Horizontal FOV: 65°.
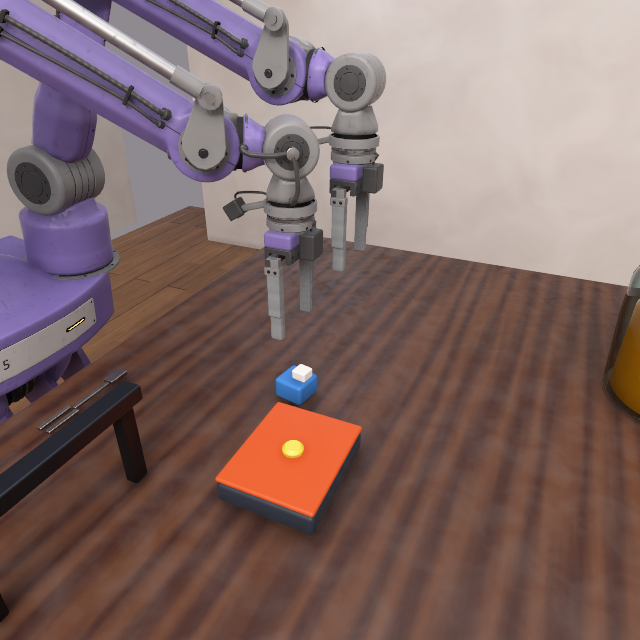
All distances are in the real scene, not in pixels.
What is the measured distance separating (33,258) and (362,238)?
584mm

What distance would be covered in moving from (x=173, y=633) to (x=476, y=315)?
2.560 ft

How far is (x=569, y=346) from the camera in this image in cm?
93.2

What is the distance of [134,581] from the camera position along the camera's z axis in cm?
52.8

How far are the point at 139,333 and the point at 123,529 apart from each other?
1.483 ft

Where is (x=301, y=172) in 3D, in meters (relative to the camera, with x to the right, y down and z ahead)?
(-0.022, -0.176, 0.604)

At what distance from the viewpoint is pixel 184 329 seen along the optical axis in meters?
0.976

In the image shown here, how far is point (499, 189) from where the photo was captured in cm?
255.8

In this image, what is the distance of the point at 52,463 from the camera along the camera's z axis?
0.502 m

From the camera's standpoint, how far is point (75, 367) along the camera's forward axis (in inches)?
40.64

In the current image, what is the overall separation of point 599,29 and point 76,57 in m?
2.342

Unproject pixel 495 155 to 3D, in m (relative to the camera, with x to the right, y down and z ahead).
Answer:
(0.867, -0.812, 2.495)

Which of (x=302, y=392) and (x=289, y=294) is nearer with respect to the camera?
(x=302, y=392)

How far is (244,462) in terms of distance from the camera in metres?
0.622

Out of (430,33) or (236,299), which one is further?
(430,33)

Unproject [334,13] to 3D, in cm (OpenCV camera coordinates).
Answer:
(7.2, -151.9, 250.3)

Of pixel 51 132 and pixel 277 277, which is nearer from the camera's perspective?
pixel 277 277

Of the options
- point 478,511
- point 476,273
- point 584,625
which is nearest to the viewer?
point 584,625

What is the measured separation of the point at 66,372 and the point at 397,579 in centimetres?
81.8

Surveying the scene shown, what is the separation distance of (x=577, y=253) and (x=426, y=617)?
245.0cm

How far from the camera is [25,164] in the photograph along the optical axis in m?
0.819

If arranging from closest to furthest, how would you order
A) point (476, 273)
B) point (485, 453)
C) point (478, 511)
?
point (478, 511)
point (485, 453)
point (476, 273)

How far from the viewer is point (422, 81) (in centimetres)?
247.9
